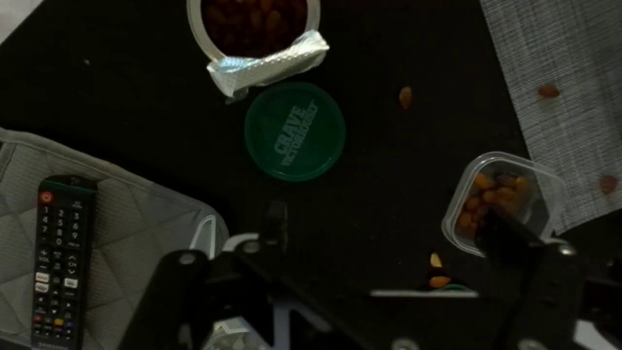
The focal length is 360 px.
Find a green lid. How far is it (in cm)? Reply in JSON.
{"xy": [295, 131], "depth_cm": 31.0}
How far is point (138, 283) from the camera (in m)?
0.333
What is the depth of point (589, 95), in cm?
30.6
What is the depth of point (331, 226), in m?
0.339
